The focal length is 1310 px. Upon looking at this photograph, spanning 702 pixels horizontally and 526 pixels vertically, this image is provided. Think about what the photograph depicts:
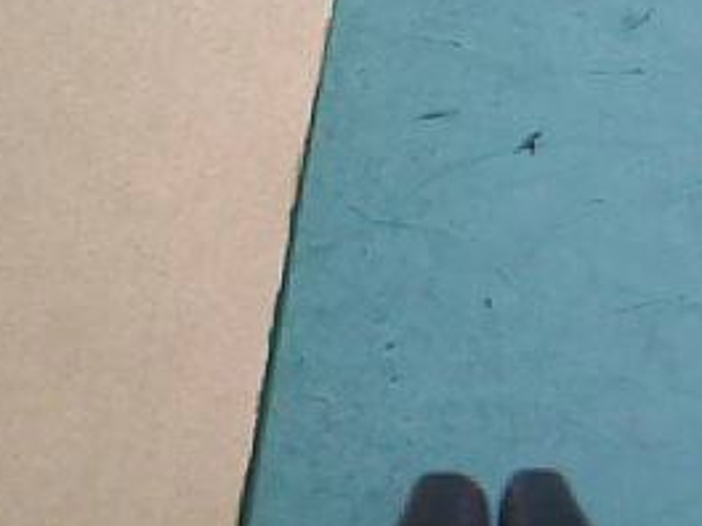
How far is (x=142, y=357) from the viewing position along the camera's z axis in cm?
23.3

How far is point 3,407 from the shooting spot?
0.231 metres

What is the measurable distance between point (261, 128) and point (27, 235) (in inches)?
1.78

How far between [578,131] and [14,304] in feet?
0.346

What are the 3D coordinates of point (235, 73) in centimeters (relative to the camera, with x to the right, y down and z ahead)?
(-2.1, -3.5, 24.6)

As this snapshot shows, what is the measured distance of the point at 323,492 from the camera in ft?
0.745

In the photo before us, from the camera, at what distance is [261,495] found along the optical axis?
0.745ft

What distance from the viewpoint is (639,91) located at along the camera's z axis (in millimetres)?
243

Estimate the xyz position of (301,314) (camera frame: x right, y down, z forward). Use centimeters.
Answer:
(-0.9, 0.9, 23.5)

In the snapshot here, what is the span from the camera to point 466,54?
0.811ft

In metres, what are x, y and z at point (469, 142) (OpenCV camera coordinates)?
(0.022, -0.023, 0.242)

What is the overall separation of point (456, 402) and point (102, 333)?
2.47 inches

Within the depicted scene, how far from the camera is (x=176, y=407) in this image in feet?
0.755

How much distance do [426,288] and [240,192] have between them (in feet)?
0.124

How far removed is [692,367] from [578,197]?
3.7 cm

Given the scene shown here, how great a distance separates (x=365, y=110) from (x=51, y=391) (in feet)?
0.246

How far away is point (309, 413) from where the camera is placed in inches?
9.08

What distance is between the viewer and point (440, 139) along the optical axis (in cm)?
24.3
